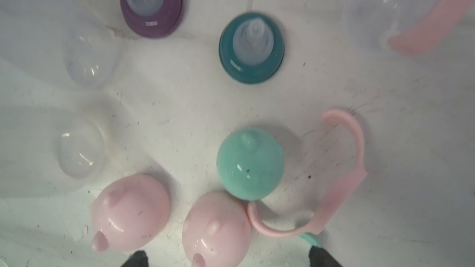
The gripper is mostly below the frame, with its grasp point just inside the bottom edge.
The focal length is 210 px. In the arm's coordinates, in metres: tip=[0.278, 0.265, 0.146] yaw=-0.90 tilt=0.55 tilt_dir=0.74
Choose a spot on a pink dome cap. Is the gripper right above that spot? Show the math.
Pink dome cap: at (216, 233)
Where the gripper would land: (233, 211)
Error right in the image ≈ -0.014 m
Error up in the image ≈ -0.014 m
Image right, in the arm's axes = (cos(yaw), sin(yaw)) = (cos(-0.90), sin(-0.90)) = (0.622, -0.783)
Image up, in the arm's axes = (-sin(yaw), cos(yaw)) = (0.783, 0.622)
Move = error right × image right + error up × image up = -0.014 × (0.622, -0.783) + (-0.014) × (0.783, 0.622) = (-0.020, 0.002) m
New position = tip + move = (0.278, 0.265) + (-0.020, 0.002) = (0.258, 0.267) m
Distance to move = √((-0.020)² + 0.002²) = 0.02010 m
Lined up (within 0.02 m)? 0.02010 ≥ 0.02, so no
